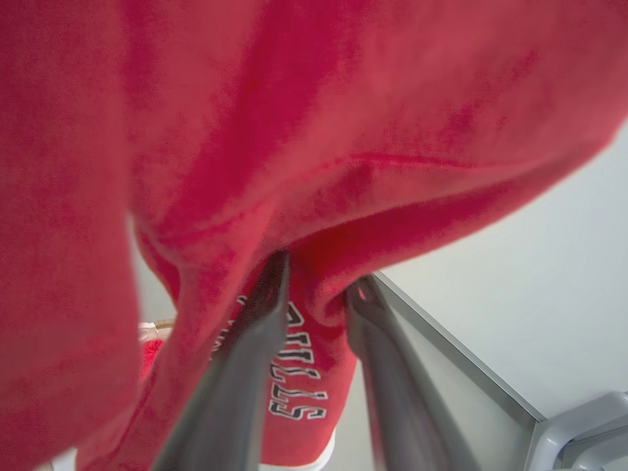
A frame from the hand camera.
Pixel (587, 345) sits 53.8 cm from the camera.
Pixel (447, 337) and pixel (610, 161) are 43.8 cm apart.
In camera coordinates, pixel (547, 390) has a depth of 60.6 cm.
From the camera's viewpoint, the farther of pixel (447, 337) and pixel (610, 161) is pixel (447, 337).
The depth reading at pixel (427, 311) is 71.7 cm.
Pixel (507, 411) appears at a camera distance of 70.1 cm.
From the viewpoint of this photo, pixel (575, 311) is 53.0 cm away.
